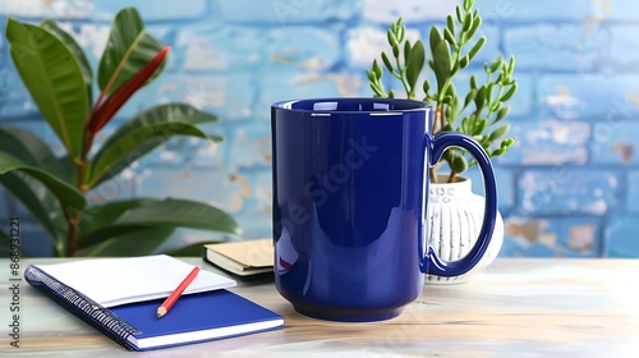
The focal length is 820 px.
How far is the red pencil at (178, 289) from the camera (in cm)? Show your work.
Edges: (200, 268), (156, 317)
Real size across the line of sight ≈ 6.1 cm
Size in the image = sqrt((200 - 156)^2 + (317 - 268)^2) = 66 px
Depth = focal length * real size / size in the image = 820 * 6.1 / 66 = 75.8 cm
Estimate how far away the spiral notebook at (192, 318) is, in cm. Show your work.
Edges: (25, 271), (282, 324)
Real size across the line of sight ≈ 24.3 cm
Size in the image = sqrt((282 - 25)^2 + (324 - 271)^2) = 262 px
Depth = focal length * real size / size in the image = 820 * 24.3 / 262 = 76.1 cm
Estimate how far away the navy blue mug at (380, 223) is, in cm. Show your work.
Edges: (272, 209), (496, 209)
Real size across the line of sight ≈ 19.7 cm
Size in the image = 496 - 272 = 224 px
Depth = focal length * real size / size in the image = 820 * 19.7 / 224 = 72.1 cm
